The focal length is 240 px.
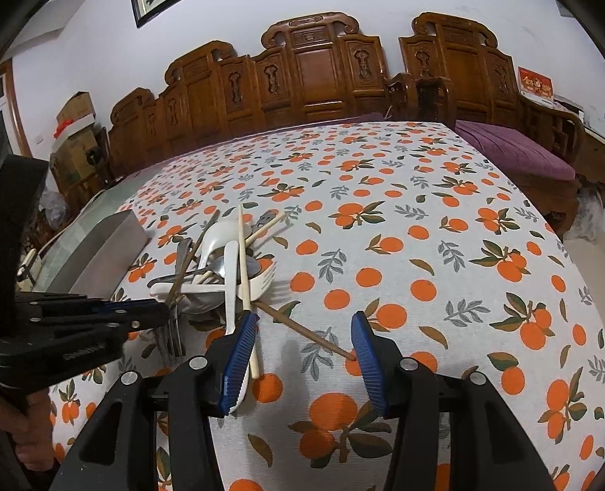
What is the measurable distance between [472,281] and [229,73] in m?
1.491

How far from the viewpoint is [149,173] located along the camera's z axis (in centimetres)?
71.0

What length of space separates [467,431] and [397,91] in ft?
3.126

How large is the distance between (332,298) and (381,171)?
22.8 cm

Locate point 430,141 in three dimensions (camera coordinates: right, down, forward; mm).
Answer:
(255, -213, 406)

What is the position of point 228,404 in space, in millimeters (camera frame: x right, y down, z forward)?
(-24, 52, 64)

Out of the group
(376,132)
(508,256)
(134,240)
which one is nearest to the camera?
(508,256)

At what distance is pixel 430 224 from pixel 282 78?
1237 millimetres

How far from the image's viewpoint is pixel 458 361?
4.63 inches

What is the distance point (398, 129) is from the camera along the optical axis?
48.6 centimetres

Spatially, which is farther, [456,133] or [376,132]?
[456,133]

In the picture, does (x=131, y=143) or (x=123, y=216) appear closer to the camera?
(x=123, y=216)

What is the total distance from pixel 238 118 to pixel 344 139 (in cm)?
100.4

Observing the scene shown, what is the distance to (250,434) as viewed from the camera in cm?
11.0

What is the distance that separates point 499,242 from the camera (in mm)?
180

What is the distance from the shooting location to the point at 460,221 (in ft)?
0.703

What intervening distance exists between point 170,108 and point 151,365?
1672mm

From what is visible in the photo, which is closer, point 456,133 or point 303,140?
point 303,140

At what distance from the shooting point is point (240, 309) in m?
0.180

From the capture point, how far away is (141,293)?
0.229 meters

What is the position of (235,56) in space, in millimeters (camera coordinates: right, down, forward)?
(-379, -1094, 1035)

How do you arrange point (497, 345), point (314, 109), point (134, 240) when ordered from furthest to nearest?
point (314, 109), point (134, 240), point (497, 345)

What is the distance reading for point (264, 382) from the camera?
13.7cm
